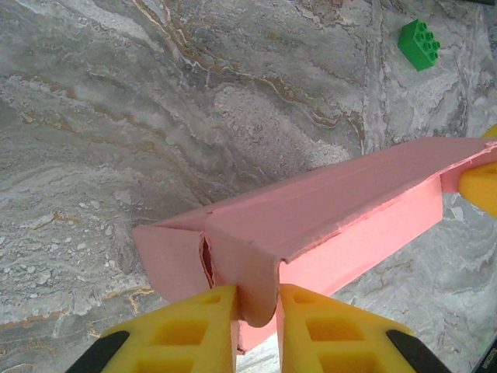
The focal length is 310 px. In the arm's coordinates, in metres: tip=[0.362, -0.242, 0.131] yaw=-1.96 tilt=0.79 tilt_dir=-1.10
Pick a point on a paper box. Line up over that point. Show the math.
Paper box: pixel (326, 217)
Where the gripper would land: (256, 301)
Offset right in the image ≈ 0.014 m
Offset up in the image ≈ 0.025 m
Image right, in the arm's axes = (cos(yaw), sin(yaw)) = (cos(-1.96), sin(-1.96)) = (-0.379, -0.925)
Image up, in the arm's axes = (-sin(yaw), cos(yaw)) = (0.925, -0.379)
Move = offset right × image right + offset up × image up = 0.014 × (-0.379, -0.925) + 0.025 × (0.925, -0.379) = (0.018, -0.022) m
Target = tip + move = (0.362, -0.242) + (0.018, -0.022) = (0.380, -0.264) m
Distance to move = √(0.018² + (-0.022)²) = 0.028 m
Lined up to begin with (within 0.02 m)? 0.028 ≥ 0.02, so no
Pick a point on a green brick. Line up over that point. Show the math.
Green brick: pixel (419, 43)
Where the gripper would land: (256, 301)
Offset right in the image ≈ 0.279 m
Offset up in the image ≈ 0.226 m
Image right, in the arm's axes = (cos(yaw), sin(yaw)) = (cos(-1.96), sin(-1.96)) = (-0.379, -0.925)
Image up, in the arm's axes = (-sin(yaw), cos(yaw)) = (0.925, -0.379)
Move = offset right × image right + offset up × image up = 0.279 × (-0.379, -0.925) + 0.226 × (0.925, -0.379) = (0.103, -0.344) m
Target = tip + move = (0.362, -0.242) + (0.103, -0.344) = (0.465, -0.586) m
Distance to move = √(0.103² + (-0.344)²) = 0.359 m
Lined up to begin with (within 0.02 m)? 0.359 ≥ 0.02, so no
